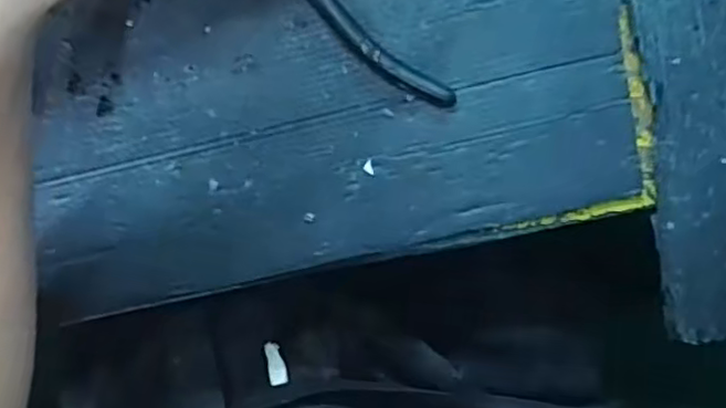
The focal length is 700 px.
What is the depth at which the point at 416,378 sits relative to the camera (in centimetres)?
38.6

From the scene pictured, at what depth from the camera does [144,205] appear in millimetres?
324

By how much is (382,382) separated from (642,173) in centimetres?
17.8

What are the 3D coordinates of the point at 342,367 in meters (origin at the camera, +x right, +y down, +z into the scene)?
(-0.013, 0.095, 0.406)

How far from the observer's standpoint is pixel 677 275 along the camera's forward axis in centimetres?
32.8

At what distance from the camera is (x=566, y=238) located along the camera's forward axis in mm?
362

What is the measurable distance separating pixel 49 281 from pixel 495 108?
22.9cm

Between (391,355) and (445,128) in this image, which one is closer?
(445,128)

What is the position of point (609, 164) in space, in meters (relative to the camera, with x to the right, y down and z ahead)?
(0.110, -0.018, 0.322)

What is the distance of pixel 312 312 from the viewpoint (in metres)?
0.405

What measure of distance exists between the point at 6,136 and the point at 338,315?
0.736 ft

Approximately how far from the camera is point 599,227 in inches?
14.07

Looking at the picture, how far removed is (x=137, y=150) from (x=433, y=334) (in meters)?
0.182

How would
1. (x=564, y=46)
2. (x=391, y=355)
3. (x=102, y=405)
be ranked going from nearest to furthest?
(x=564, y=46) < (x=391, y=355) < (x=102, y=405)

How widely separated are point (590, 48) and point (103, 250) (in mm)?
244

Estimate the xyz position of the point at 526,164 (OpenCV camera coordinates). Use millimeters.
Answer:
(73, -18, 320)

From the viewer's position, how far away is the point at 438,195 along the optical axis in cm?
32.2

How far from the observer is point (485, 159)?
320 mm

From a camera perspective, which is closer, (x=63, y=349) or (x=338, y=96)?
(x=338, y=96)

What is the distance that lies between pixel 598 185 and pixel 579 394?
0.451ft

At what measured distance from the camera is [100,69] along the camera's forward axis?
0.317 m

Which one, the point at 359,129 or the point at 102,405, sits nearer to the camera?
the point at 359,129

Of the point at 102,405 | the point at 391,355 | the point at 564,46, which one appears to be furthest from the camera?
the point at 102,405
